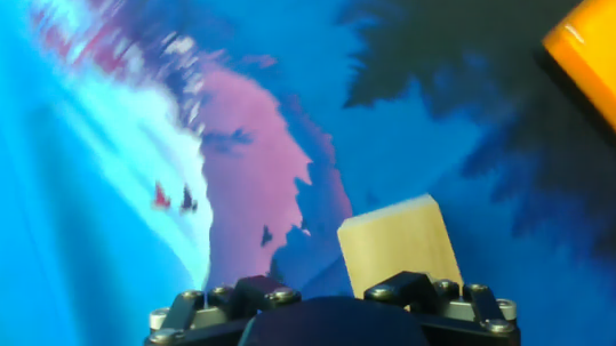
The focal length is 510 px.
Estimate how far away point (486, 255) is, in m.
0.334
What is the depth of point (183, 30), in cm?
36.0
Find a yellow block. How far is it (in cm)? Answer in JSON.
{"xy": [396, 241], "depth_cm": 28.5}
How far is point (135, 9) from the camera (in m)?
0.365
